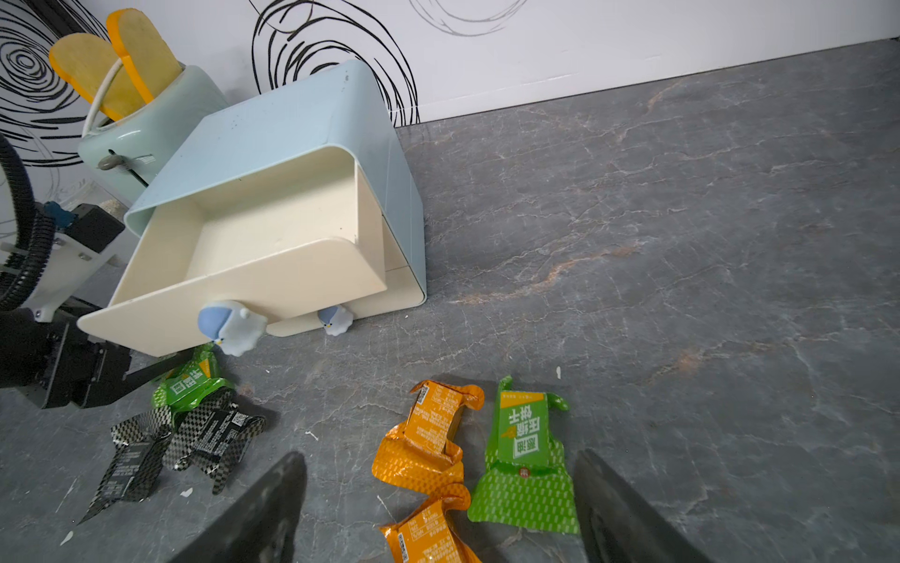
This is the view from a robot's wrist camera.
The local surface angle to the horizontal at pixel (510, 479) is 10 degrees.
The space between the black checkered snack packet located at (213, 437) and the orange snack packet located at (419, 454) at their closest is 11.5 centimeters.
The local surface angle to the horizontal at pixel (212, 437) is 2 degrees.
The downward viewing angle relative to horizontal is 50 degrees.
